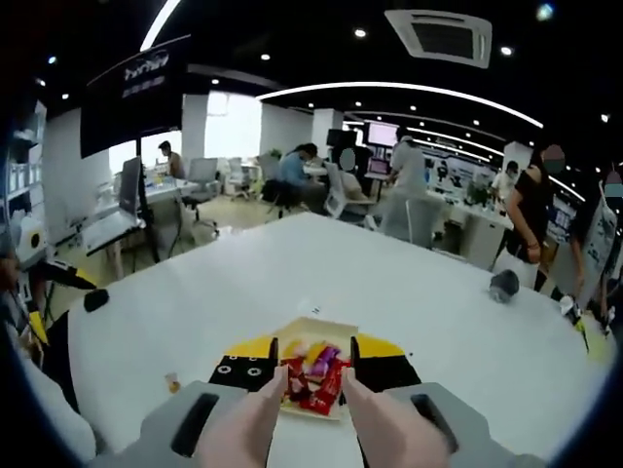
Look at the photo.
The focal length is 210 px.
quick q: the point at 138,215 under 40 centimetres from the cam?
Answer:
no
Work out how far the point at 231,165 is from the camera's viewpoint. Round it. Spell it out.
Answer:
four hundred seven centimetres
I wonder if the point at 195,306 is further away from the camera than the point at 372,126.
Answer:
no
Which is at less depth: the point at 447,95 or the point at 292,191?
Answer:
the point at 292,191
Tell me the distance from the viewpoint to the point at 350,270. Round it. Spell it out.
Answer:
sixty-two centimetres
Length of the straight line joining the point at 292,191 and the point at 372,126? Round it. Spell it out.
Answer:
one hundred thirty-eight centimetres
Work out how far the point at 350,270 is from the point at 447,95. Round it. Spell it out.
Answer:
four hundred sixty centimetres
